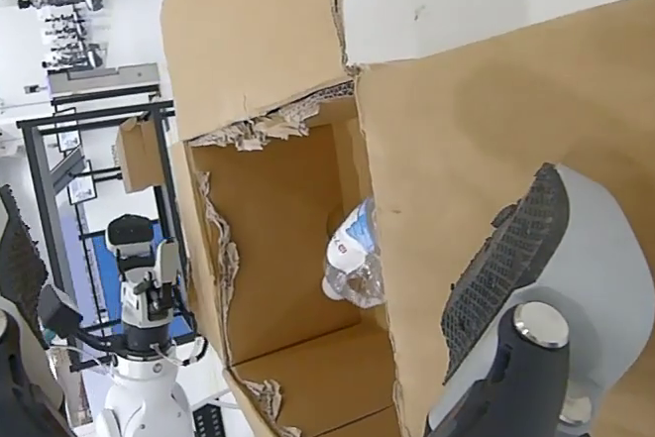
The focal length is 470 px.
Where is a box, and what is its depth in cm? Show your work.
Location: (139, 159)
Edge pixels: (134, 120), (142, 188)
Size in the image = √((142 - 134)² + (188 - 120)²) = 68 px
Actual size ≈ 21.4 cm
Depth = focal length · actual size / size in the image = 470 · 21.4 / 68 = 147.9 cm
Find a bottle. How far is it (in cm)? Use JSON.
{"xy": [351, 268], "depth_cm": 42.0}
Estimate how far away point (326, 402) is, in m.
0.38
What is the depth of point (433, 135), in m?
0.14
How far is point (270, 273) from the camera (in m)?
0.47
